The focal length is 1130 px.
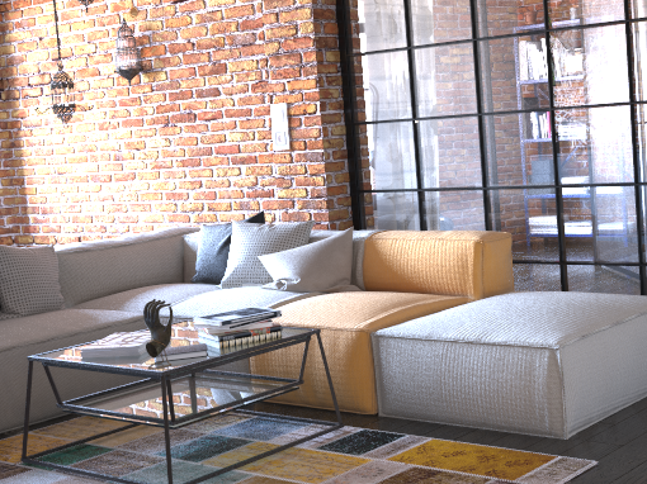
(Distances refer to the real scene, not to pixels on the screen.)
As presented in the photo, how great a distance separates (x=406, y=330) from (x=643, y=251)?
1.35m

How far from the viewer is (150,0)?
22.7 ft

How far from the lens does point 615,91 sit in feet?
16.7

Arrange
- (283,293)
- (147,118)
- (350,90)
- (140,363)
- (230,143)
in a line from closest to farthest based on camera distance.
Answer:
1. (140,363)
2. (283,293)
3. (350,90)
4. (230,143)
5. (147,118)

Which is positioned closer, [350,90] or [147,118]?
[350,90]

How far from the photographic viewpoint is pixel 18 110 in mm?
7975

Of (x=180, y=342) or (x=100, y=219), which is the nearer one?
(x=180, y=342)

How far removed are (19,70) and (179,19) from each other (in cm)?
168

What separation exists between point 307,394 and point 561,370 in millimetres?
1233

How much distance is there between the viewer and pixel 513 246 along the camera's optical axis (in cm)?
558

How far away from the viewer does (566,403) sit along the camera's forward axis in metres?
3.96

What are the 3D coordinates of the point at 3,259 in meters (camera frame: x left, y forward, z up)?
(1.47, 5.43, -0.08)

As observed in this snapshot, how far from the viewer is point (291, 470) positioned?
3909 mm

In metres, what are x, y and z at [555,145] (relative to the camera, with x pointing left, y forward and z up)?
(-1.11, 5.33, 0.47)

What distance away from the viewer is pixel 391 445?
4.09 metres

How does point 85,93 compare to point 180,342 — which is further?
point 85,93

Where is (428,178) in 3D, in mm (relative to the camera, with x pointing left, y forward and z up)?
(-551, 5895, 337)

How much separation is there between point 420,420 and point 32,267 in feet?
7.06

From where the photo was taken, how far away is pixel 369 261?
5471mm

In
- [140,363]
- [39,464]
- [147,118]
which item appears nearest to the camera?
[140,363]

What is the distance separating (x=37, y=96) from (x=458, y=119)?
3.37 metres

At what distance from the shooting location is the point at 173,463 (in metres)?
4.15

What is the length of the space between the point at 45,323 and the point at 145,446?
105 cm
